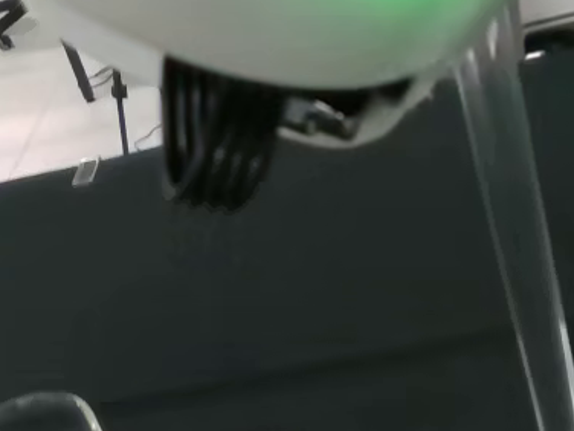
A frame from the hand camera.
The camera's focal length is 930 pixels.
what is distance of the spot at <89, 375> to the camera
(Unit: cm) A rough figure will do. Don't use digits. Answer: fifty-five centimetres
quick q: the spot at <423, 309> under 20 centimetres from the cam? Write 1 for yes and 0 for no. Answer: 0
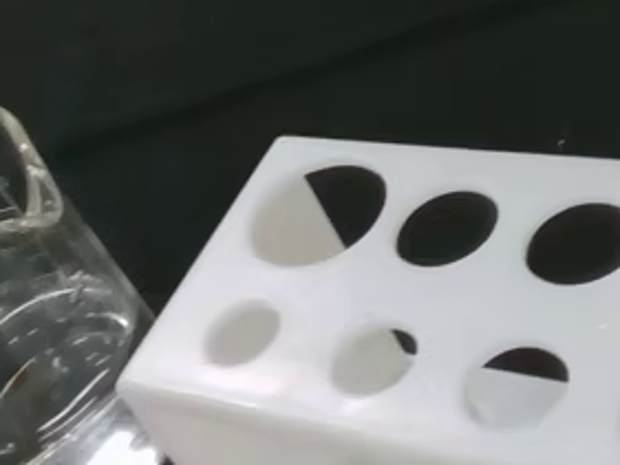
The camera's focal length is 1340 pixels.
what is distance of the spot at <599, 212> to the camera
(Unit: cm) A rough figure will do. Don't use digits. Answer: twenty-six centimetres
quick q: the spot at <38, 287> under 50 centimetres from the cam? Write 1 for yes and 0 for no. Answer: 1
